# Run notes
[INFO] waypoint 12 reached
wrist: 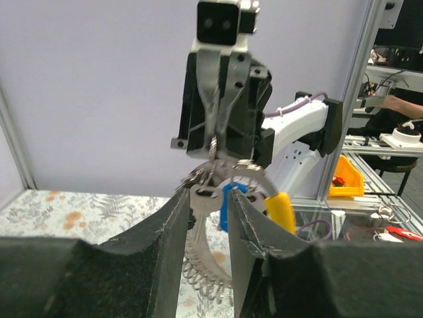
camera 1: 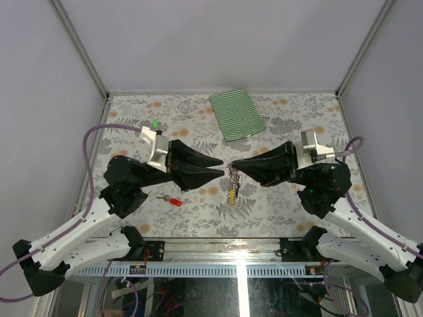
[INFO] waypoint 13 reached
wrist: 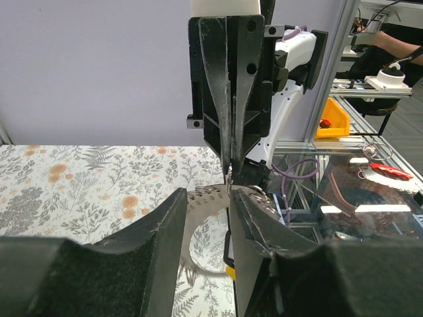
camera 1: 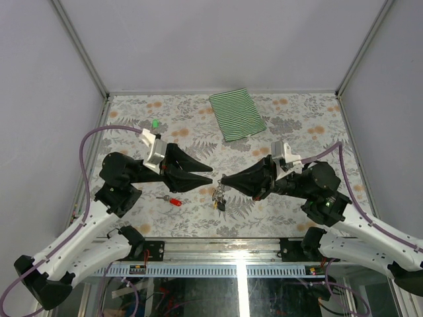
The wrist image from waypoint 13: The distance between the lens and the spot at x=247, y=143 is 21.9 cm.
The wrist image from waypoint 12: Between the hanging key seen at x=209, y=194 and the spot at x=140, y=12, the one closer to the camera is the hanging key seen at x=209, y=194.
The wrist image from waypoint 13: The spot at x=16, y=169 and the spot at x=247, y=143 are 78.4 cm apart.
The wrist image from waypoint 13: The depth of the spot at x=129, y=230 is 8.4 cm.
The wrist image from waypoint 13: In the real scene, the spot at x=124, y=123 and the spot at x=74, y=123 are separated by 16.2 cm, point to point.
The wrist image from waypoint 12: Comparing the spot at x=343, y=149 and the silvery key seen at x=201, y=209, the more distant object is the spot at x=343, y=149.
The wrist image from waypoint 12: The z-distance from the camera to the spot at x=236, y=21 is 24.4 cm.
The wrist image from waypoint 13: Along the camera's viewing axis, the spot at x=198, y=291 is 47.9 cm out.
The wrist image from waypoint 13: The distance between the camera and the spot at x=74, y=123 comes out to 83.6 cm.
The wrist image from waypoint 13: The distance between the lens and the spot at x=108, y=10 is 64.8 cm.
